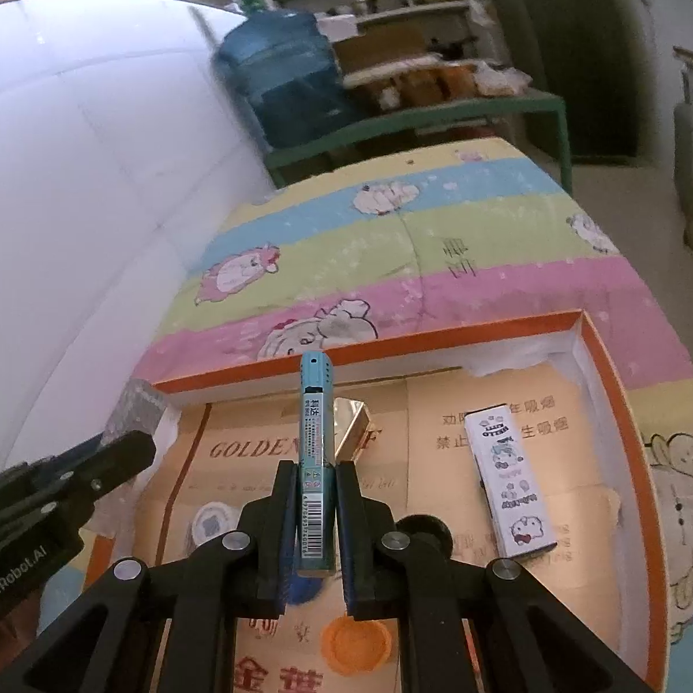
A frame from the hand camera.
In this photo, which edge of the orange cap near (356, 645) faces toward the white cap near (210, 527): left or right?
Answer: left
If a laser pointer held at the orange cap near (356, 645) put its dot on the white cap near (210, 527), in which direction across the image was it shining, right or left?
Answer: left
Cropping in from just one edge, from which edge, top or bottom, would the white cap near (210, 527) survive longer than the orange cap near (356, 645)?
Answer: bottom
